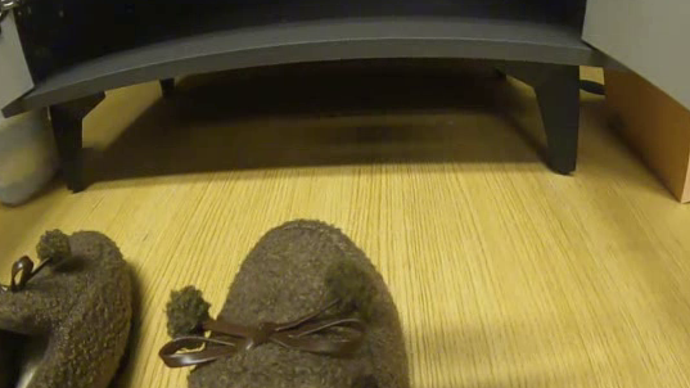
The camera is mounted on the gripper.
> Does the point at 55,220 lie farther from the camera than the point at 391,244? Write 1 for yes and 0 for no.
1
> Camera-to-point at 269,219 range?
approximately 12.4 in
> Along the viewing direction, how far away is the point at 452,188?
approximately 13.0 in
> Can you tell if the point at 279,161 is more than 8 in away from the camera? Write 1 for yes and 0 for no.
1
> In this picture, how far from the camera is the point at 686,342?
approximately 7.0 in
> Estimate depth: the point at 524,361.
approximately 7.7 in
